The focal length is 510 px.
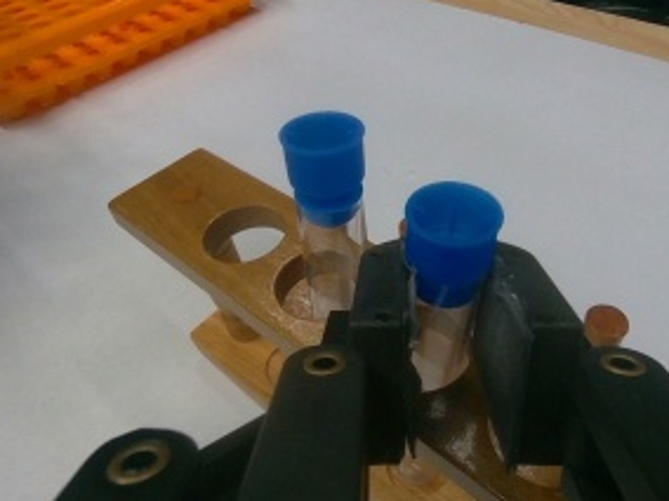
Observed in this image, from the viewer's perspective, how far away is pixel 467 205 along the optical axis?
0.074 meters

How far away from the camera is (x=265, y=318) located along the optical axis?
0.124 meters

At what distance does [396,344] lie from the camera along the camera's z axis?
72 millimetres

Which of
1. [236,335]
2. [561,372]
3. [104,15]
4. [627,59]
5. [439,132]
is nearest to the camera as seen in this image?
[561,372]

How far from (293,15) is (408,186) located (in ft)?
0.845

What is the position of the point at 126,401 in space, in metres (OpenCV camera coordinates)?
(-0.082, 0.060, 0.212)

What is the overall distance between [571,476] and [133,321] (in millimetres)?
212

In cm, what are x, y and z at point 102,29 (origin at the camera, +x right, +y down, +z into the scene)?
(-16.4, -15.8, 38.7)

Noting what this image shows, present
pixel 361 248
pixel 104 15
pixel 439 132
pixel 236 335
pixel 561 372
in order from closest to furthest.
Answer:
pixel 561 372
pixel 361 248
pixel 236 335
pixel 439 132
pixel 104 15

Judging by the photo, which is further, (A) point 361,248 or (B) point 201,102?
(B) point 201,102

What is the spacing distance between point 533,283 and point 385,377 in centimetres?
2.8

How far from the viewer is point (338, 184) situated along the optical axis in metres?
0.099

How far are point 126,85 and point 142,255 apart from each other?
18.9 centimetres

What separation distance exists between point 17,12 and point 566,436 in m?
0.465

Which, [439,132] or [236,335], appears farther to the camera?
[439,132]

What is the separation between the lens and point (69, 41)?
376mm

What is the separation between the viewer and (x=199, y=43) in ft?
1.432

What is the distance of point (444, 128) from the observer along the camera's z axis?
1.011 ft

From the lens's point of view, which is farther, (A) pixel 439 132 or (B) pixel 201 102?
(B) pixel 201 102

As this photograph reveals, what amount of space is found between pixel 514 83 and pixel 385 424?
1.018 ft

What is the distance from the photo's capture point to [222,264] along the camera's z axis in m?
0.136

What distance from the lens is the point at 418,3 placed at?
43.7 centimetres

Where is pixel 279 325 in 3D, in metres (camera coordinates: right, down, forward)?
(-0.012, 0.017, 0.116)
